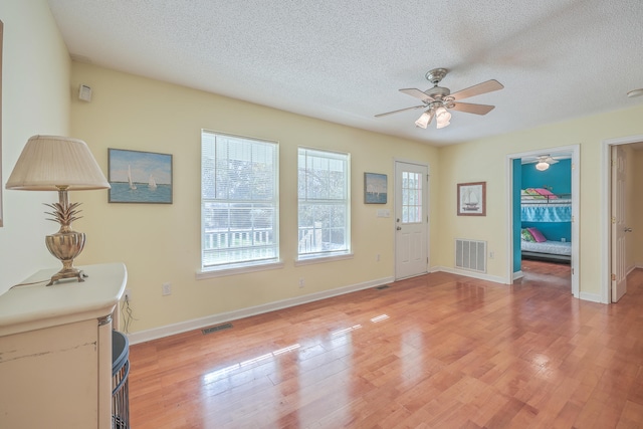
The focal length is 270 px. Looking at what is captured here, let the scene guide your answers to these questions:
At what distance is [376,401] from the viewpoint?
1756 millimetres

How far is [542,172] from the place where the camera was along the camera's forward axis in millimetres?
6906

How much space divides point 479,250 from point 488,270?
0.36 meters

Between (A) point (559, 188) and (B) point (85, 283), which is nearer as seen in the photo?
(B) point (85, 283)

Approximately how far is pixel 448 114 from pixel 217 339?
2940mm

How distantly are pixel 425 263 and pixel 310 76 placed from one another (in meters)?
3.98

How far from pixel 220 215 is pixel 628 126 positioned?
495cm

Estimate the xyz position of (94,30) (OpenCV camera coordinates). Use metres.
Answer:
(-1.60, -1.30, 1.93)

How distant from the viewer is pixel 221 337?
2.64 meters

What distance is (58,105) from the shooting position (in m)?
1.93

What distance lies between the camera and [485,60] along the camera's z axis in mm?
2244

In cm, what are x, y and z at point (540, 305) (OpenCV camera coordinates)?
(273, 114, 342)

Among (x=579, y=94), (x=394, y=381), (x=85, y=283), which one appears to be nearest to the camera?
(x=85, y=283)

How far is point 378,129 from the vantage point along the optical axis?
4.20 m

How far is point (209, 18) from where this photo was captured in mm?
1798

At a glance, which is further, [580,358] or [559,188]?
[559,188]

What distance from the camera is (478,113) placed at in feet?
8.28

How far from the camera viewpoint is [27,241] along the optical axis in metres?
1.35

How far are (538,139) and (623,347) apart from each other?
289 centimetres

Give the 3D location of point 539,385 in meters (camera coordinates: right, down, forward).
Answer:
(1.50, 1.18, 1.89)

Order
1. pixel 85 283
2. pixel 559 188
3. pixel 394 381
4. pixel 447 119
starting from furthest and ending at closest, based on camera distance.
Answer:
pixel 559 188 > pixel 447 119 > pixel 394 381 > pixel 85 283

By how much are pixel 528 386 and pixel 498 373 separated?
0.19 meters

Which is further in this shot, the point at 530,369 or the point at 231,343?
the point at 231,343
